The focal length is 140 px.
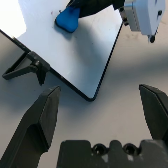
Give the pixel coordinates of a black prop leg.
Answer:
[20, 68]

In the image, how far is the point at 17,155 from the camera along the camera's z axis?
5.3 cm

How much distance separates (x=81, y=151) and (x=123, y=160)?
0.017 m

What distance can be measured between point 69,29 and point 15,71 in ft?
0.240

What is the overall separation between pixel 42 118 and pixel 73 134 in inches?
3.63

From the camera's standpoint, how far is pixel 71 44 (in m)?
0.157

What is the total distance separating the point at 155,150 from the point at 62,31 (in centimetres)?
14.0

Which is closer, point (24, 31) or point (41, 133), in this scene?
point (41, 133)

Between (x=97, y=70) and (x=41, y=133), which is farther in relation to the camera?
(x=97, y=70)

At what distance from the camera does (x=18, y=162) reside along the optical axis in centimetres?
5.3

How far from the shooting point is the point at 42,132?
6.8cm

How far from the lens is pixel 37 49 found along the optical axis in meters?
0.128

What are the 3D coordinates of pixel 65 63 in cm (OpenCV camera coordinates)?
(-1.9, -2.1, 14.6)

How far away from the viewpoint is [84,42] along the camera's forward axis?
17.1 cm

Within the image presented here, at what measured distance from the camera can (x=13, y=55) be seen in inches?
7.76

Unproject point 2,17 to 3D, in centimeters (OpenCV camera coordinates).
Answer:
(-6.7, -5.4, 11.5)

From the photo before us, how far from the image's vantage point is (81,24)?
176 mm

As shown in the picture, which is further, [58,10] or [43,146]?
[58,10]
